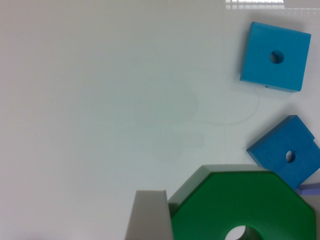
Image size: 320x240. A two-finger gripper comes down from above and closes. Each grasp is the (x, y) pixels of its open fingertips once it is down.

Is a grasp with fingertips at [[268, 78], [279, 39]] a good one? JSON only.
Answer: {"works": false, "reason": "too_narrow"}

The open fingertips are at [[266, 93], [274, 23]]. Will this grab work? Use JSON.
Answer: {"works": true}

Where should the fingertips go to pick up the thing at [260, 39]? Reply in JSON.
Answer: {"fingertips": [[235, 51], [309, 66]]}

